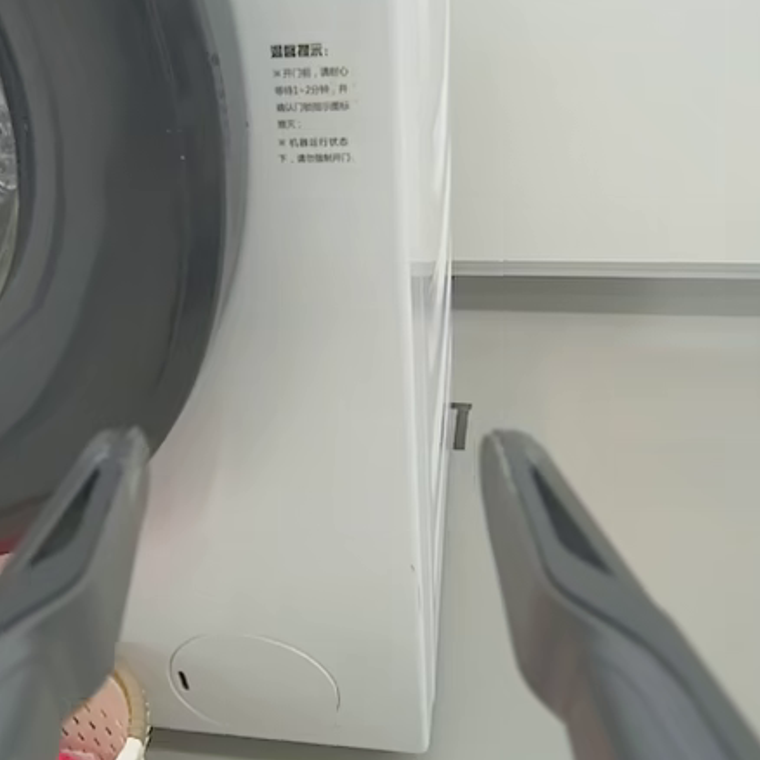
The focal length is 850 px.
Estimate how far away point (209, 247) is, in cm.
32.4
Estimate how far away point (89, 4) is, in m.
0.284
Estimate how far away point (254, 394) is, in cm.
41.0
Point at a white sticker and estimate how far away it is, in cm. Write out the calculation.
Pixel: (307, 80)
Opposite edges: (311, 41), (317, 164)
Size in the image = sqrt((317 - 311)**2 + (164 - 41)**2) = 123 px
True size ~ 4.5 cm
Distance from the camera = focal length * true size / size in the image = 850 * 4.5 / 123 = 31.1 cm
